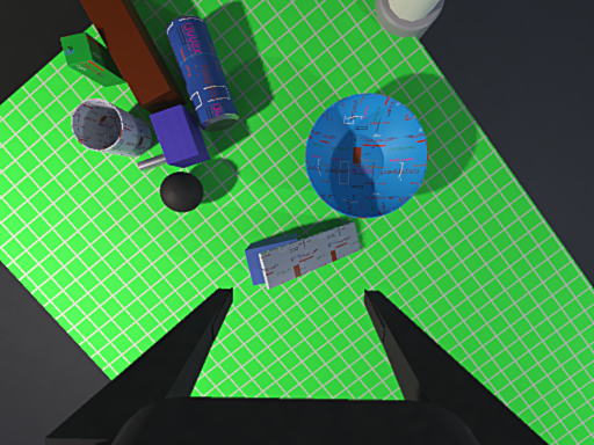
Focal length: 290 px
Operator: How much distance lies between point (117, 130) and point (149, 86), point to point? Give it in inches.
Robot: 3.8
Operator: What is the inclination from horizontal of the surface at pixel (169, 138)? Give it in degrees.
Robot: 0
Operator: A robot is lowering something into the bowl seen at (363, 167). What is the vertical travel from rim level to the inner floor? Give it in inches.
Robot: 2.1
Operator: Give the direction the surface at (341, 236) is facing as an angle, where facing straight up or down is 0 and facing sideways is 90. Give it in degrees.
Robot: 35
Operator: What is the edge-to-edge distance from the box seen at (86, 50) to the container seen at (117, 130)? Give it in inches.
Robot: 1.7
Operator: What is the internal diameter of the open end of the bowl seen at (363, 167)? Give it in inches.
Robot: 6.1
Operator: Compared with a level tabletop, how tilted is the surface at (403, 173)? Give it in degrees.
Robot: 49
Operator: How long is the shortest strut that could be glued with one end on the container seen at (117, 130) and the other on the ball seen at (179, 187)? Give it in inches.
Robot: 2.2
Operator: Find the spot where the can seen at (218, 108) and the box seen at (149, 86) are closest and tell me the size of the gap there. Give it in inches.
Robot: 0.5
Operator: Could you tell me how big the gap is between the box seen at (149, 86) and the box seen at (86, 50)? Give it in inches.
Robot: 0.3
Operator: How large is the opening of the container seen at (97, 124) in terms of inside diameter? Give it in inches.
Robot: 2.3
